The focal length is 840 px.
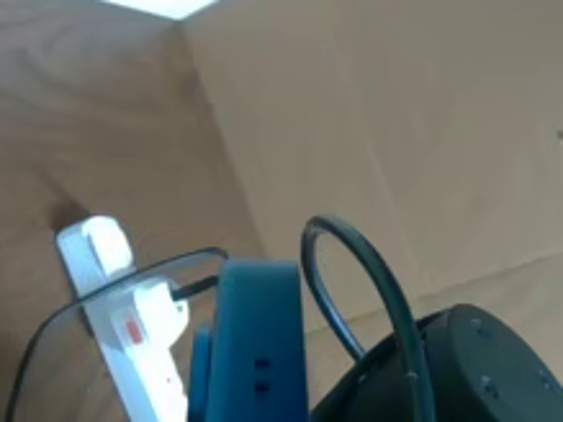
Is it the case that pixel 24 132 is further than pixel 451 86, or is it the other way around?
pixel 451 86

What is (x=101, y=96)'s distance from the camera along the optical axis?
0.770 m

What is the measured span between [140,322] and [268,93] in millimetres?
493

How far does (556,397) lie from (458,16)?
738 millimetres

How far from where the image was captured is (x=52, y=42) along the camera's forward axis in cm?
71.6

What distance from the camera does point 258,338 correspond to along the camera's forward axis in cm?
10.3

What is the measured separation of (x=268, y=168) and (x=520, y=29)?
0.321 m

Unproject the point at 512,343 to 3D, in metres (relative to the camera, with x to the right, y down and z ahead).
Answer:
(0.072, 0.041, 0.261)

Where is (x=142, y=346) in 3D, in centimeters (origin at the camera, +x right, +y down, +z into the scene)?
(-9.9, 9.6, 58.7)

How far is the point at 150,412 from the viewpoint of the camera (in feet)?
1.976

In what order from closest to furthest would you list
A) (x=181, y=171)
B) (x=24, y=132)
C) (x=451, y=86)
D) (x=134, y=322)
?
(x=134, y=322)
(x=24, y=132)
(x=181, y=171)
(x=451, y=86)

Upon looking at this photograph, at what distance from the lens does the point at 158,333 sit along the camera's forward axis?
0.587 meters

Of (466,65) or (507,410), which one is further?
(466,65)

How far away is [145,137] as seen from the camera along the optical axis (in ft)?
2.700

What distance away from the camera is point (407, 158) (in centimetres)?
96.8

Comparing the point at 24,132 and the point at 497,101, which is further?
the point at 497,101

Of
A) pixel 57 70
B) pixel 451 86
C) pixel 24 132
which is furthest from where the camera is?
pixel 451 86

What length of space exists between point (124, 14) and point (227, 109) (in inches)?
7.61

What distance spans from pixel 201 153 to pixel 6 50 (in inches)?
13.32

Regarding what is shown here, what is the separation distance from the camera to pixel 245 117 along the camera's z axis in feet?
3.359

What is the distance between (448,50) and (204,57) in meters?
0.292

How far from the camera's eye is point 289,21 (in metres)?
0.995

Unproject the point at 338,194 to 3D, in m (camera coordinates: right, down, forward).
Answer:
(0.065, -0.018, 0.997)
